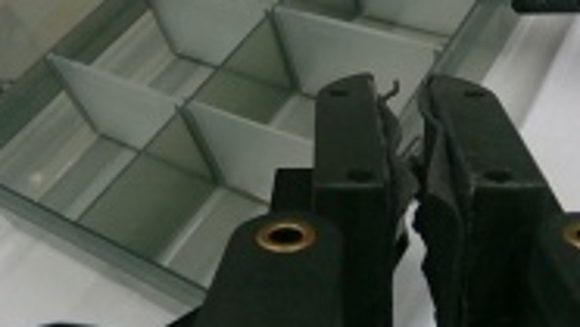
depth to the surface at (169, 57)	289 mm.
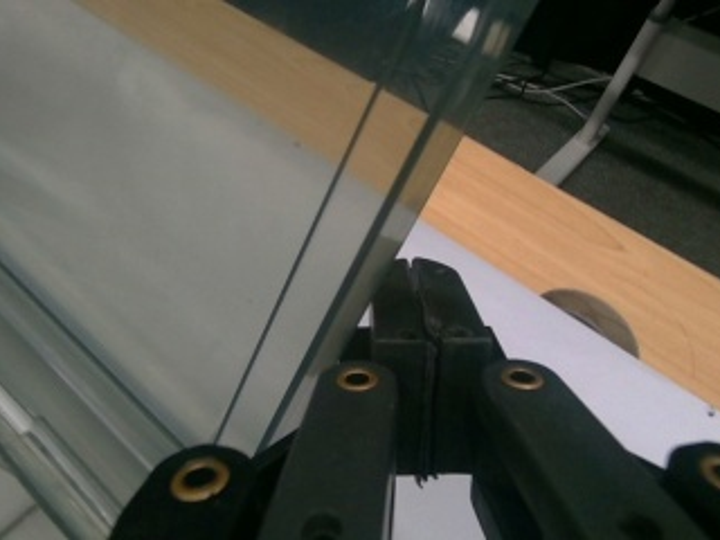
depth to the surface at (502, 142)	1418 mm.
